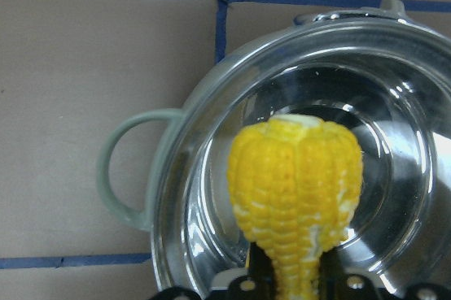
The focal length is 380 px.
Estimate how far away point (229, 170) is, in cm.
14.1
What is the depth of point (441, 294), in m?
0.10
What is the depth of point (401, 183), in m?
0.31
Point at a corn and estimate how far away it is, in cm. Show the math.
Location: (295, 170)
Edges: (234, 213), (352, 213)
Size in the image = 352 - 234 = 118 px
Real size: about 4.2 cm
Distance = focal length * real size / size in the image = 380 * 4.2 / 118 = 13.5 cm
